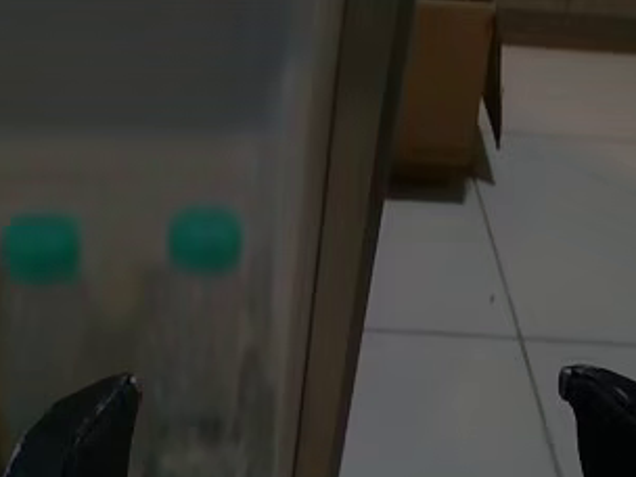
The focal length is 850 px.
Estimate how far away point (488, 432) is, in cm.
92.5
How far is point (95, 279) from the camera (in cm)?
34.5
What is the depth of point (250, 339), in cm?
36.7
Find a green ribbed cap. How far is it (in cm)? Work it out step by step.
Location: (42, 254)
Opposite edges: (3, 248), (80, 248)
Size in the image = 80 - 3 = 77 px
Actual size ≈ 2.8 cm
Distance = focal length * actual size / size in the image = 850 * 2.8 / 77 = 30.9 cm
